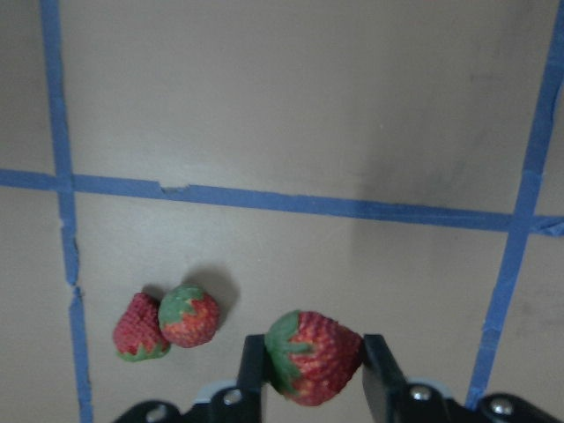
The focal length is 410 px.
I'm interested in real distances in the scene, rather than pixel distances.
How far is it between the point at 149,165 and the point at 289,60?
9.0 cm

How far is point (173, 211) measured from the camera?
223 millimetres

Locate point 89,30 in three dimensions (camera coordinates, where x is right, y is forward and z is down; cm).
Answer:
(-9.5, 20.0, -9.0)

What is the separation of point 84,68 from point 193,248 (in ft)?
0.355

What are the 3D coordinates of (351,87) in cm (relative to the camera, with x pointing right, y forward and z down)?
(3.2, 19.6, -6.0)

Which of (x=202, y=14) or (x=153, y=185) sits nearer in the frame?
(x=202, y=14)

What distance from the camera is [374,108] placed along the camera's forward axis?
19.8cm

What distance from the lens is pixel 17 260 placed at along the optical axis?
0.242 meters

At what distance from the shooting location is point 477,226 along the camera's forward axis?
0.686ft

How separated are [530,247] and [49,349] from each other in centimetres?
28.8

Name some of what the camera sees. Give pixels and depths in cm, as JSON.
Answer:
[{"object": "green leafy cap", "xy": [281, 346], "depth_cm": 13.4}]

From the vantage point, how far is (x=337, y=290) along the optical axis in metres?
0.227

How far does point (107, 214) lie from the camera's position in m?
0.228

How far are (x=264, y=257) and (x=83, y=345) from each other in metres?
0.132

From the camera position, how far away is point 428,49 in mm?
188

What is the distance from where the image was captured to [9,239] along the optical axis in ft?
0.781

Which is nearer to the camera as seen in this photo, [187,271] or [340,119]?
[340,119]

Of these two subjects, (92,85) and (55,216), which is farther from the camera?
(55,216)
